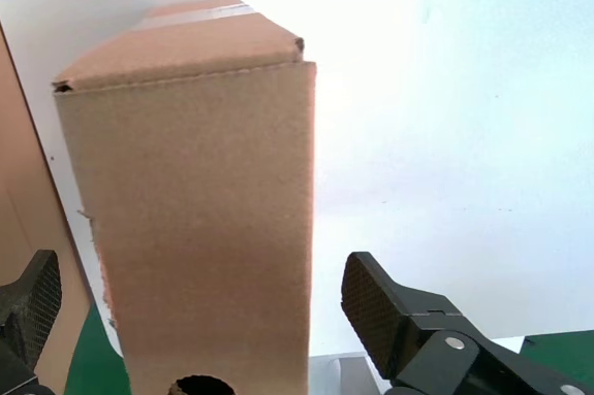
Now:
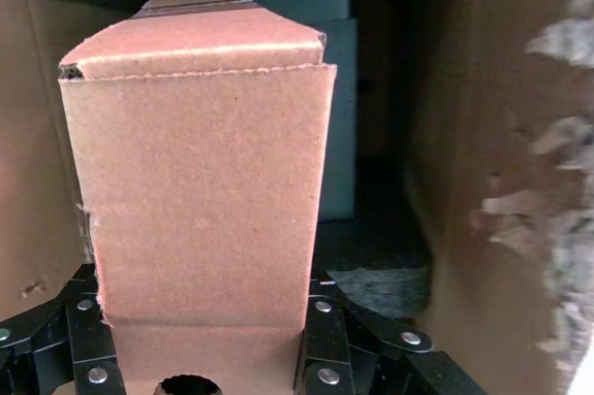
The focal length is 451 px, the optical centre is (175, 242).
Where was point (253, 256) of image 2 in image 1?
moved
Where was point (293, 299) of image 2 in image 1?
moved
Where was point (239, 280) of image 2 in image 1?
moved
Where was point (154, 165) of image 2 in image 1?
moved
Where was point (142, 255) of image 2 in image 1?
moved
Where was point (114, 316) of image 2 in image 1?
moved
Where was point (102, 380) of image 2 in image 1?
on the gripper
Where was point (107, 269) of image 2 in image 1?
moved
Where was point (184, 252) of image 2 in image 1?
moved
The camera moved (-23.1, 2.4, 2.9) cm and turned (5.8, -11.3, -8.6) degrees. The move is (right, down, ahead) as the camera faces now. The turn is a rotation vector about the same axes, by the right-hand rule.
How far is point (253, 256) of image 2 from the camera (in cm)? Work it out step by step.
Same point in image 1: it moved, so can't triangulate
Depth ≈ 10.9 cm
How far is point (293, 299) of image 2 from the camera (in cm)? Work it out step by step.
Same point in image 1: it moved, so can't triangulate
Depth ≈ 11.4 cm
